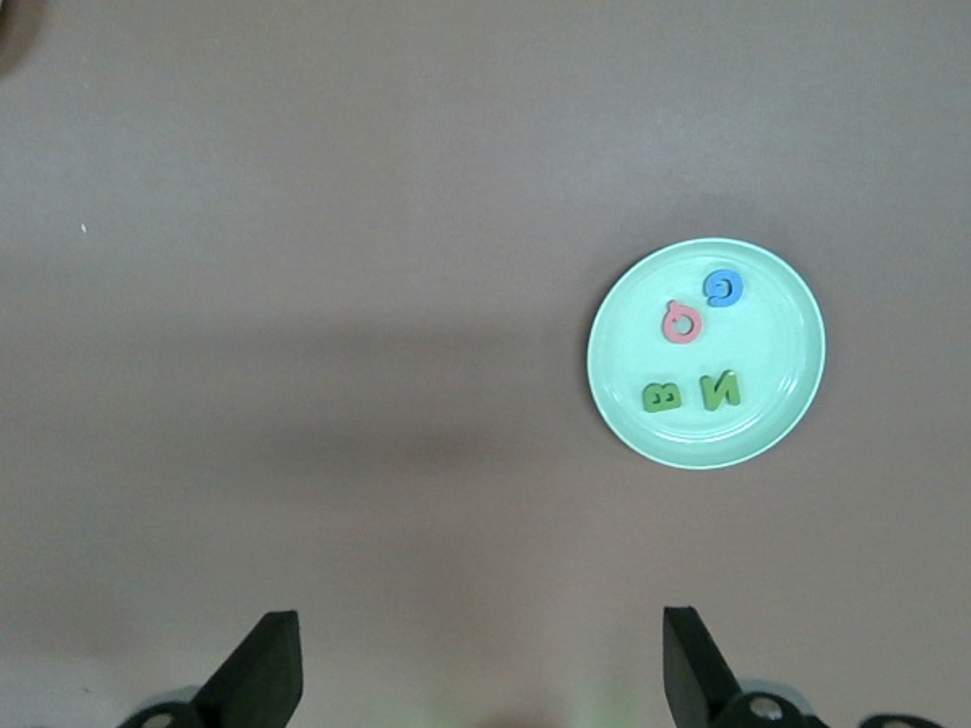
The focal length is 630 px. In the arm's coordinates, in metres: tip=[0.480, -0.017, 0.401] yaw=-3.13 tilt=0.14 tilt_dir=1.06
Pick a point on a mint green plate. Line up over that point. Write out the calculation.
Mint green plate: at (708, 337)
Where the gripper would land: (537, 353)
Gap right in the image ≈ 0.146 m
Gap up in the image ≈ 0.015 m
Image right, in the arm's axes = (cos(yaw), sin(yaw)) = (cos(-3.13), sin(-3.13)) = (-1.000, -0.012)
Image up, in the arm's axes = (-sin(yaw), cos(yaw)) = (0.012, -1.000)
Move = gap right × image right + gap up × image up = 0.146 × (-1.000, -0.012) + 0.015 × (0.012, -1.000) = (-0.146, -0.017) m
New position = tip + move = (0.480, -0.017) + (-0.146, -0.017) = (0.334, -0.034) m
Length of the move = √((-0.146)² + (-0.017)²) = 0.147 m
Lined up before the move (within 0.02 m)? 0.147 ≥ 0.02, so no
